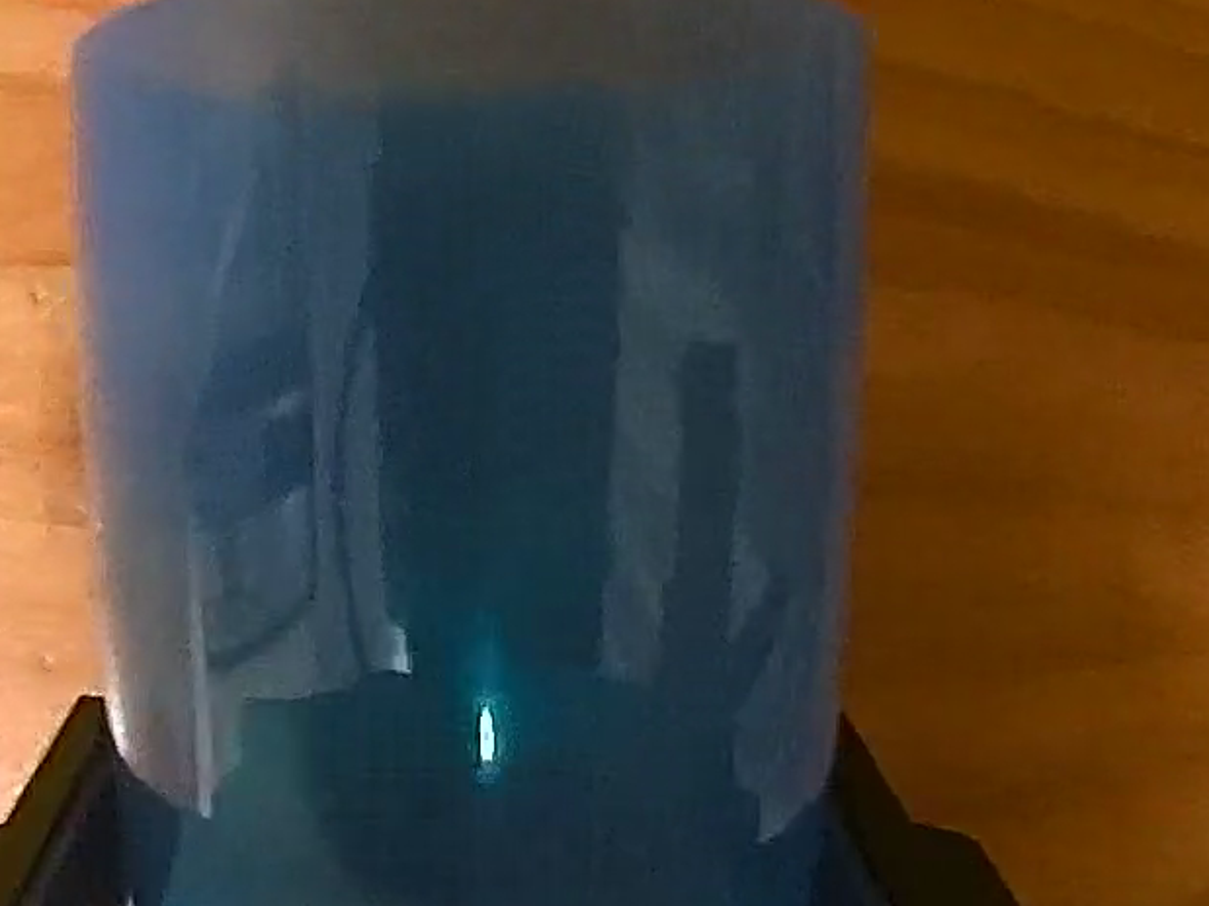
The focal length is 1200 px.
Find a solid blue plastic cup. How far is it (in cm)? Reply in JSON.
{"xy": [479, 266], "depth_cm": 6.6}
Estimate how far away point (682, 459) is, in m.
0.072
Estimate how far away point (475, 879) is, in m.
0.072
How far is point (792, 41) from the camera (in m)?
0.073
